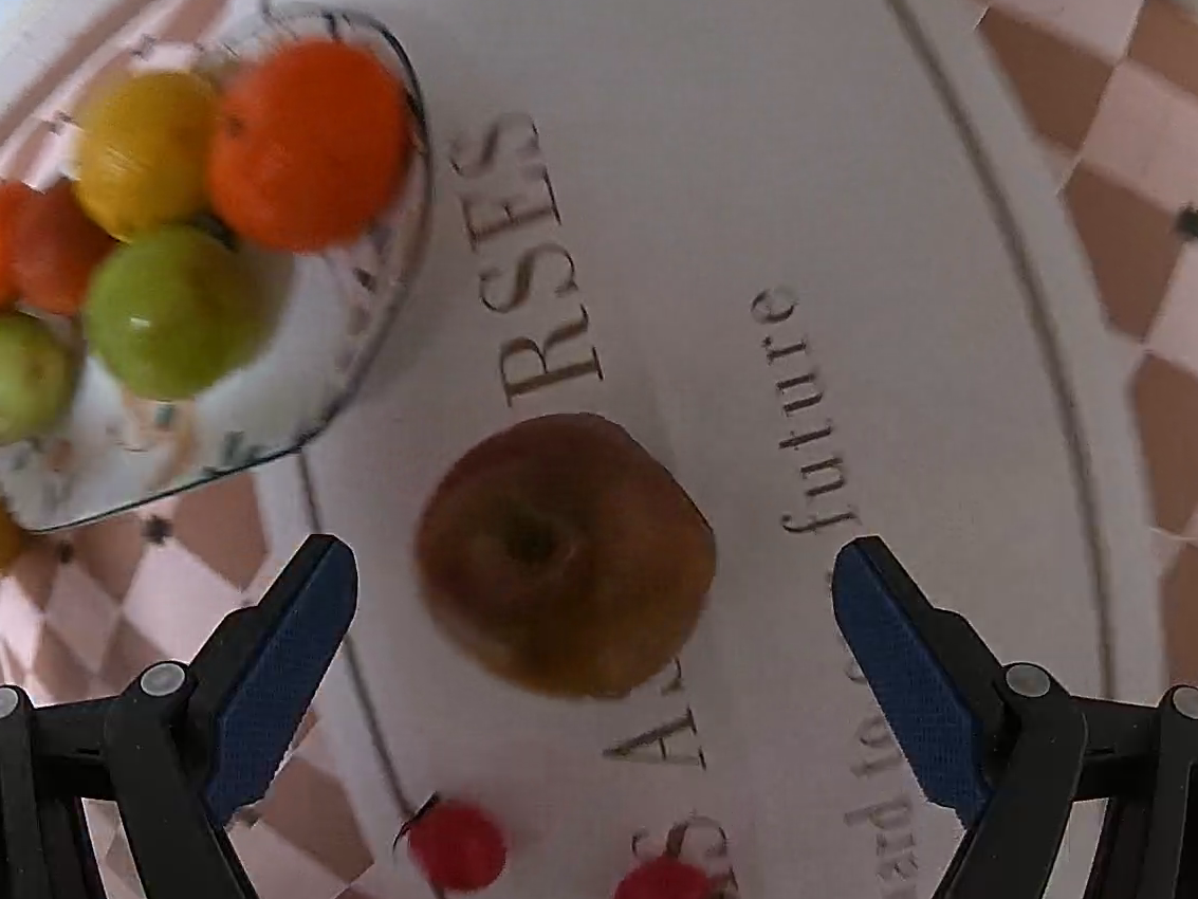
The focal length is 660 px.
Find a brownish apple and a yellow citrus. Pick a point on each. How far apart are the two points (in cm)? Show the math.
Brownish apple: at (564, 554), depth ≈ 12.0 cm
Yellow citrus: at (141, 168), depth ≈ 16.1 cm
Gap across the image ≈ 16.6 cm
Depth gap = 16.1 - 12.0 = 4.1 cm
Distance = √(gap across the image² + depth gap²) = √(16.6² + 4.1²) = 17.1 cm
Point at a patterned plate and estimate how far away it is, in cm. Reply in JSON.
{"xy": [123, 450], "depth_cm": 20.8}
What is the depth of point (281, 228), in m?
0.160
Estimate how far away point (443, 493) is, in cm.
13.6
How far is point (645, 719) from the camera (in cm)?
16.5
